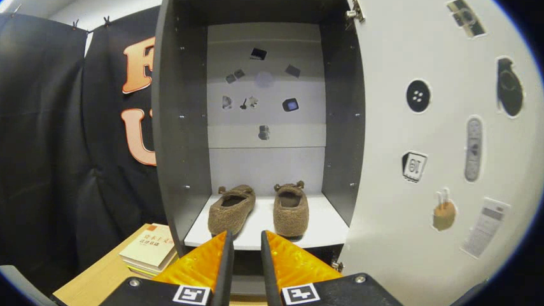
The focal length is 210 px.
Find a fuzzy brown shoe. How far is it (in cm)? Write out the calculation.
Location: (289, 200)
Opposite edges: (273, 208), (308, 208)
Apparent size = 308 - 273 = 35 px
Real size ≈ 6.4 cm
Distance from the camera = focal length · real size / apparent size = 210 · 6.4 / 35 = 38.4 cm
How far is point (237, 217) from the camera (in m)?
0.36
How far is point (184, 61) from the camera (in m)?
0.39
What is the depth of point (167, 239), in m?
0.60
